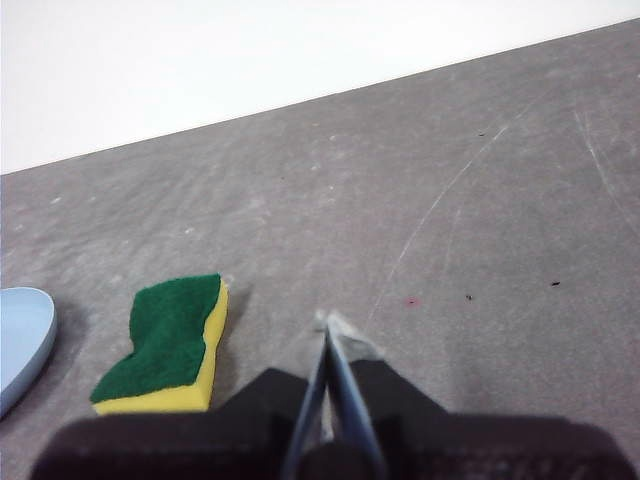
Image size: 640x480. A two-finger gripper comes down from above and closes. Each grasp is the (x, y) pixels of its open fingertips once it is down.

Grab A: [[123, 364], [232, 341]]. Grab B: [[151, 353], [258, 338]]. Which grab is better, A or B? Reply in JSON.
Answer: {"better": "A", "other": "finger_hits_object"}

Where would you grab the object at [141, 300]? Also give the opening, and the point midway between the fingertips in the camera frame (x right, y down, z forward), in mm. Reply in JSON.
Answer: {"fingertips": [[128, 347], [241, 316]], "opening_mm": 87, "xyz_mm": [-105, 68, 331]}

